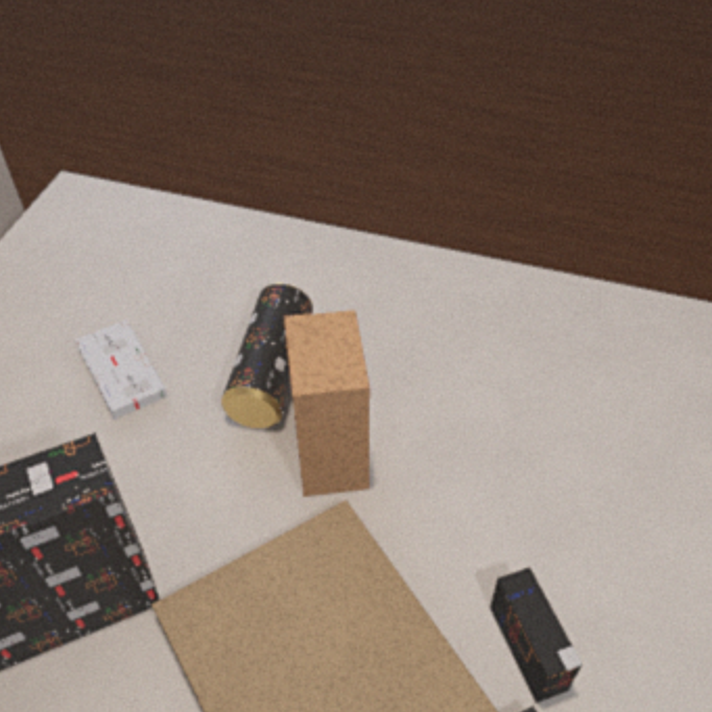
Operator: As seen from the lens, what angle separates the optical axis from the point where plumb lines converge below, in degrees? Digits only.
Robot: 41
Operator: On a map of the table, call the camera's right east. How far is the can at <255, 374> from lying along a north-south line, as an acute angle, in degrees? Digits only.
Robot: 11
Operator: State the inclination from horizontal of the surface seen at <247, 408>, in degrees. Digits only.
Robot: 90
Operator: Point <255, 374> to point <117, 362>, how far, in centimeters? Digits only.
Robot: 14.7
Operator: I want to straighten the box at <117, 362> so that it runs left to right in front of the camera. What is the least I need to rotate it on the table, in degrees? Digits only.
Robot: 59
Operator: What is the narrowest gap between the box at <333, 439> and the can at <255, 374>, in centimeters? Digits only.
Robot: 0.7
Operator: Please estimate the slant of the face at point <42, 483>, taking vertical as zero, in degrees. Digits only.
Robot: 90
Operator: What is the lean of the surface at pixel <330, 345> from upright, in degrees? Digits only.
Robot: 90
